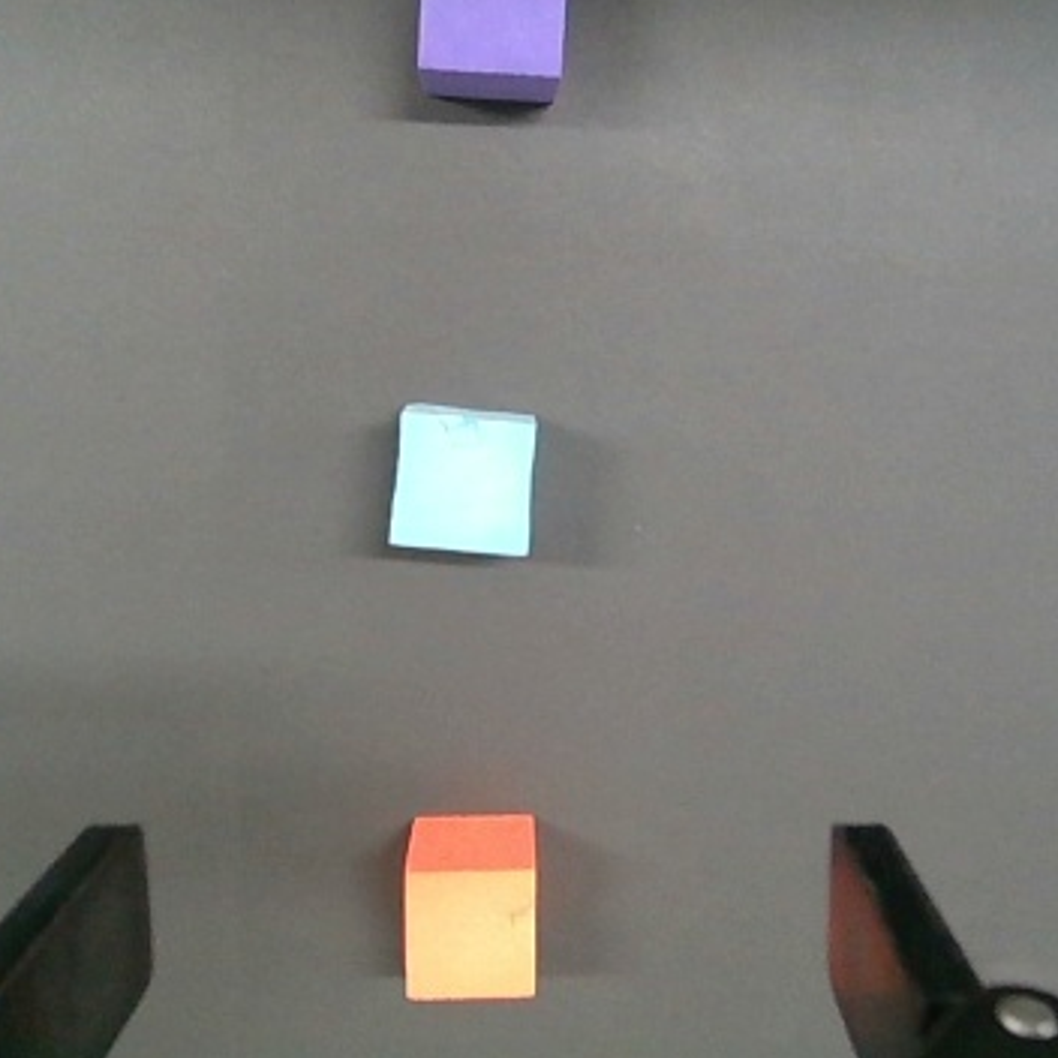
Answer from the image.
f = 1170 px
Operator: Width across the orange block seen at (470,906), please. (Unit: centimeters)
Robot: 6.3
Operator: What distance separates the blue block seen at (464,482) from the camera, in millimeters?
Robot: 533
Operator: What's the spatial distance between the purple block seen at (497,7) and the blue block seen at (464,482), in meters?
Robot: 0.208
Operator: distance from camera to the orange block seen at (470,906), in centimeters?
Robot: 54.0
